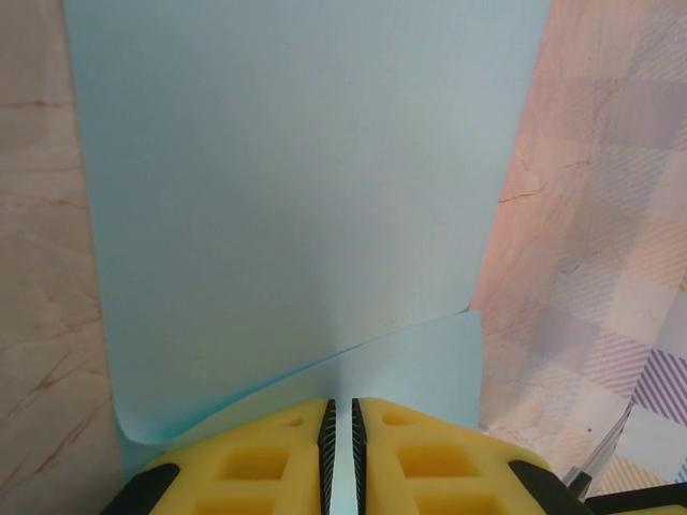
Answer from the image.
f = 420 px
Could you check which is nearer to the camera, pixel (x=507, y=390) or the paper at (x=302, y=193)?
the paper at (x=302, y=193)
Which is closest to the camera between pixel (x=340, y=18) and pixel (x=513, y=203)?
pixel (x=340, y=18)
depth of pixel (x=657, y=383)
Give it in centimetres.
55.8 centimetres
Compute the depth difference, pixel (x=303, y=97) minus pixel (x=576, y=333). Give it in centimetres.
-16.7 centimetres
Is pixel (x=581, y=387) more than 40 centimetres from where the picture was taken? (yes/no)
no
